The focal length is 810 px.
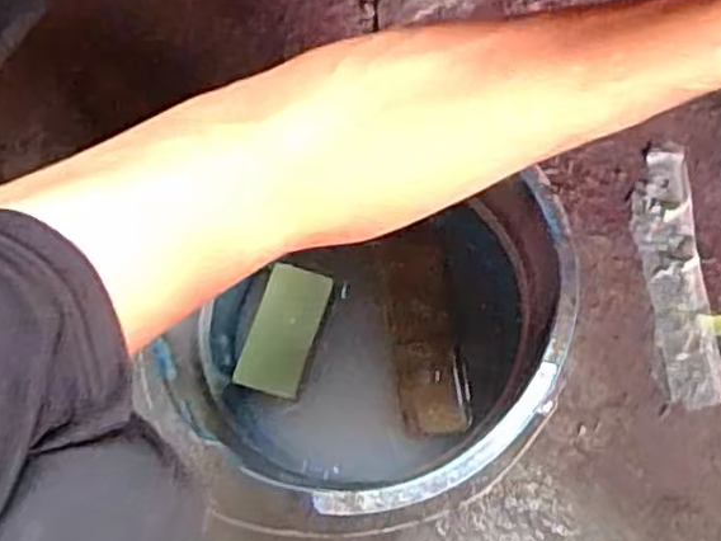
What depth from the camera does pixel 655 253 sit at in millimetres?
733

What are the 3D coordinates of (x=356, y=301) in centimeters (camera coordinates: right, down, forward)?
(-0.3, 2.4, 63.1)

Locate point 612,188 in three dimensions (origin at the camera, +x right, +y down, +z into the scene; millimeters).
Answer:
(241, -79, 759)

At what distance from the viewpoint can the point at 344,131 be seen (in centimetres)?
34.5

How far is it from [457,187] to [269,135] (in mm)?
84

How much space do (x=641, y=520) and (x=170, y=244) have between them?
0.50 metres

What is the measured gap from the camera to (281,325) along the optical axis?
622 mm

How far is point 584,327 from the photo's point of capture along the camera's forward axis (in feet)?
2.34

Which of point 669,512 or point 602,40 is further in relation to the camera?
point 669,512

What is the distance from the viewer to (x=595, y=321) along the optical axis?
2.340 ft

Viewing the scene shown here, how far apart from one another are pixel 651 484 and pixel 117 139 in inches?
20.66

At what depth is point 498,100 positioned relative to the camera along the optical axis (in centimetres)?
34.6

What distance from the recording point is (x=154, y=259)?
0.32 metres

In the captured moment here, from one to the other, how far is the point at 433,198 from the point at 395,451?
27.5cm

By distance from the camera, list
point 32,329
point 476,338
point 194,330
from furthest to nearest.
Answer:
point 476,338 → point 194,330 → point 32,329

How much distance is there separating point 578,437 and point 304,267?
0.28 metres

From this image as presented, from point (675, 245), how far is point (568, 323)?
307 mm

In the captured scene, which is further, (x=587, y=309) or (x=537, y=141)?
(x=587, y=309)

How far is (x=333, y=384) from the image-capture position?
0.61 metres

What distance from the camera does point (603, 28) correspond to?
13.44 inches

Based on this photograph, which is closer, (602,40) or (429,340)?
(602,40)

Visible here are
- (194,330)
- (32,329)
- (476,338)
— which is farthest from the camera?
(476,338)

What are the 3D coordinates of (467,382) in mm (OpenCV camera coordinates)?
(81, 84, 605)
